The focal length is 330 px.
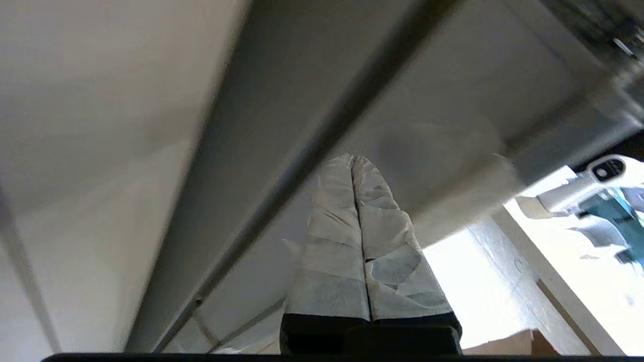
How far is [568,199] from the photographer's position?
796mm

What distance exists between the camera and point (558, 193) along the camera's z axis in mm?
815

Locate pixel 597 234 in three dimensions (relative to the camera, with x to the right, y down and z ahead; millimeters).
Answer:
(726, 131, 854)

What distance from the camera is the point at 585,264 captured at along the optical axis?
29.01 inches

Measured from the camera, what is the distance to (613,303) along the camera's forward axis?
2.269ft

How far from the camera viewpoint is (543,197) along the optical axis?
2.746ft

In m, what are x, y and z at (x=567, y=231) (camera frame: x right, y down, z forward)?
(0.596, 0.114, 0.788)

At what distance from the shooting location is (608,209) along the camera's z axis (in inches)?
34.47

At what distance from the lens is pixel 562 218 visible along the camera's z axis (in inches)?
32.21

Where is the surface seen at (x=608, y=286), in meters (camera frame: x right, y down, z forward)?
(0.641, 0.228, 0.725)

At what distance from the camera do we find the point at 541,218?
0.766 meters

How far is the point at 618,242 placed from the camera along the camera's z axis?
84.0cm
